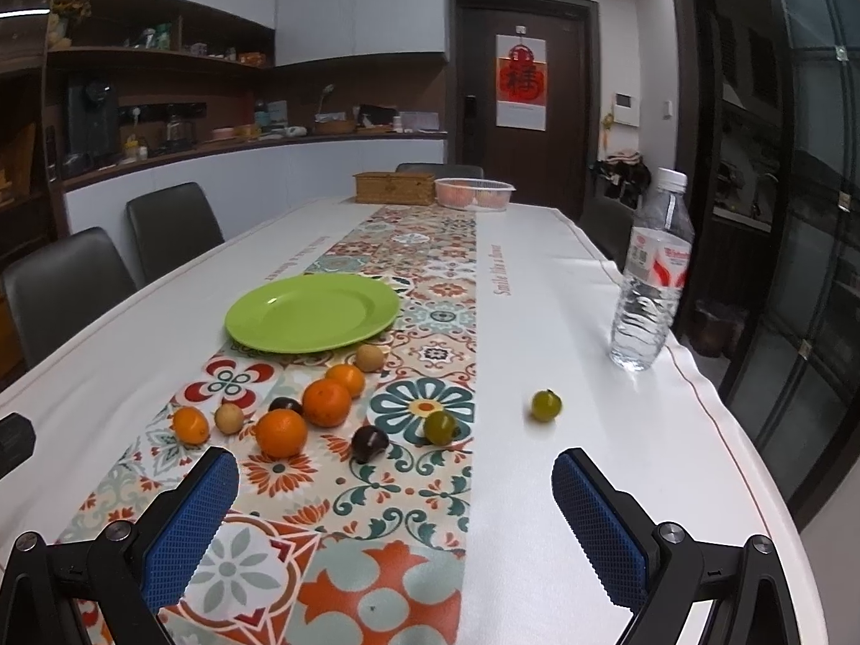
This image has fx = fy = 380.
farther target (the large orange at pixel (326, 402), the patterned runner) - the large orange
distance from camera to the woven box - 119 cm
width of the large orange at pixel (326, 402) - 4 cm
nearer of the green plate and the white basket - the green plate
